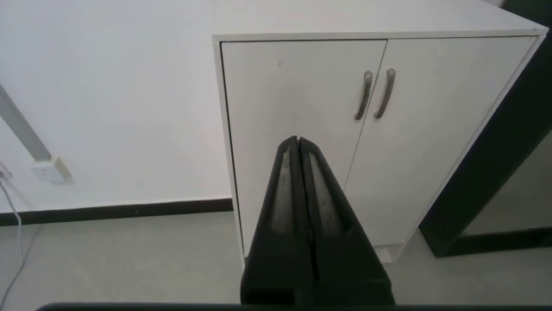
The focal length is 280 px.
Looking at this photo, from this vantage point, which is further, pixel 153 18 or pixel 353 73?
pixel 153 18

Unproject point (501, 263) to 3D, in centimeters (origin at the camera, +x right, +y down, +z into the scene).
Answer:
(74.3, 34.0, 91.8)

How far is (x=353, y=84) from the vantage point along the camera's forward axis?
419 mm

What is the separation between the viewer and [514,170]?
24.28 inches

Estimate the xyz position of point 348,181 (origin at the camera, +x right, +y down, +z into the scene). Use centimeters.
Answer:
(15.0, 4.5, 58.1)

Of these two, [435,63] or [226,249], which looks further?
[226,249]

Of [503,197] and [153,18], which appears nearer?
[153,18]

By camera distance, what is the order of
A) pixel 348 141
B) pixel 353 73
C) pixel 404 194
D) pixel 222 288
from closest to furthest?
pixel 353 73
pixel 348 141
pixel 404 194
pixel 222 288

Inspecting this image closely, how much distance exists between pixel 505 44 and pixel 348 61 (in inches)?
9.31

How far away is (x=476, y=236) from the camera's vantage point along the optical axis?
864 millimetres

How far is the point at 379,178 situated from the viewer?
586 mm

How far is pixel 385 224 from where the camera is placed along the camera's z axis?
72.1 centimetres

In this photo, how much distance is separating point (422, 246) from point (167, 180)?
859mm

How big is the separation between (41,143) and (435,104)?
3.028ft

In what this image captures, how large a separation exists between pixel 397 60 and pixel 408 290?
73.3 cm

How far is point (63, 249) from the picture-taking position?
0.89 m

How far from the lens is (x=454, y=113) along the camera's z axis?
0.49 m

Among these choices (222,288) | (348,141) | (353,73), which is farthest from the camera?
(222,288)

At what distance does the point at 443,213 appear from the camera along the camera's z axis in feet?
2.76

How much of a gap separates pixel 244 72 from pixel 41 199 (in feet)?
2.92

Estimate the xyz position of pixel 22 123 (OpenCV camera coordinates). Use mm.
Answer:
(-617, -88, 688)

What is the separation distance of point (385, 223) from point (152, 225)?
0.74m

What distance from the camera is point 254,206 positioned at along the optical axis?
587mm
